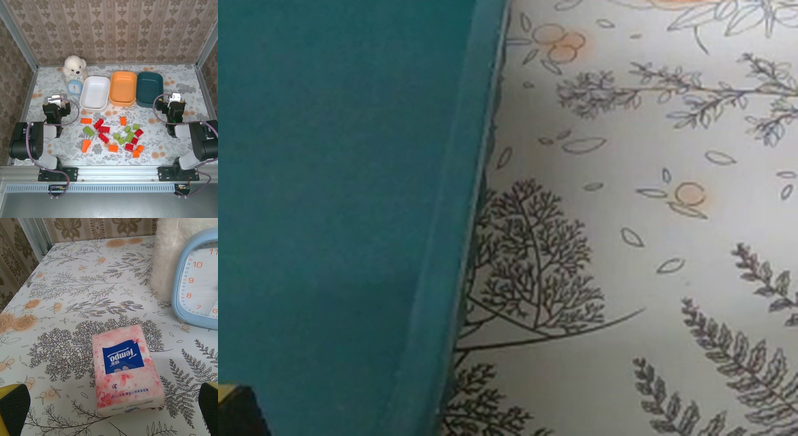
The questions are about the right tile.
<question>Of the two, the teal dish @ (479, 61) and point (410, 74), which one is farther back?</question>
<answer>Point (410, 74)</answer>
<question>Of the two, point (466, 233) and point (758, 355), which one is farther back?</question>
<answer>Point (758, 355)</answer>
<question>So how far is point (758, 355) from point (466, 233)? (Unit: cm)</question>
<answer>Roughly 8.3 cm</answer>
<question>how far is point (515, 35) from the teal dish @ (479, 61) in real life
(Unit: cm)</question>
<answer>Roughly 10.3 cm</answer>
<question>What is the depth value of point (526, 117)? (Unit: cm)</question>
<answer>Roughly 23.1 cm</answer>
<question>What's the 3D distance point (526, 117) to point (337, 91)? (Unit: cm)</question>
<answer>Roughly 5.2 cm</answer>
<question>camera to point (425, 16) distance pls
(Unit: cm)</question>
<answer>Roughly 25.1 cm</answer>
